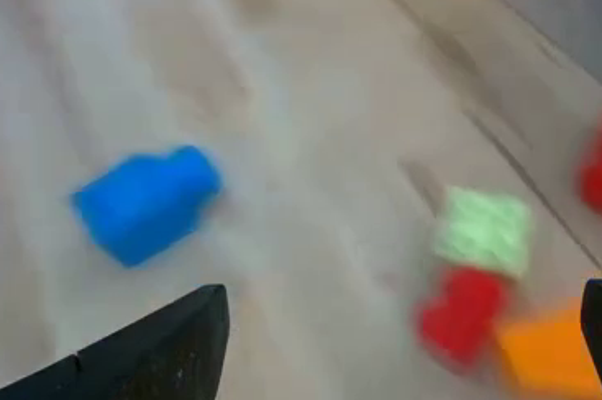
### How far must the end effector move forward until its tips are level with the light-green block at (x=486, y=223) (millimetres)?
106 mm.

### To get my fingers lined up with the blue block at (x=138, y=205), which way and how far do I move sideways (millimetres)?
110 mm to the left.

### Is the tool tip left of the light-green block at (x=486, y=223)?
Yes.

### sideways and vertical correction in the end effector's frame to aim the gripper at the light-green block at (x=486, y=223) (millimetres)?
36 mm to the right / 21 mm down.

